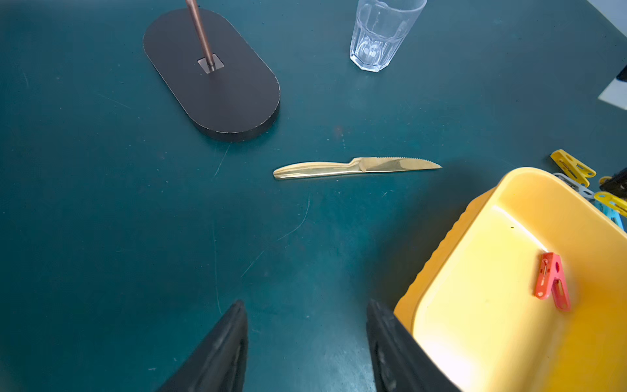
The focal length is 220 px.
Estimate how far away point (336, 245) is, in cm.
23.8
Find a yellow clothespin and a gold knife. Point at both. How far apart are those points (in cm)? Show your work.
Yellow clothespin: pixel (569, 165), depth ≈ 30.3 cm
Gold knife: pixel (393, 164), depth ≈ 28.2 cm
Gap in the image plane ≈ 25.3 cm
Depth gap = 30.3 − 28.2 = 2.1 cm
Total distance = √(gap in the image plane² + depth gap²) = √(25.3² + 2.1²) = 25.4 cm
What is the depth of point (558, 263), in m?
0.249
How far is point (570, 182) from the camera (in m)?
0.305
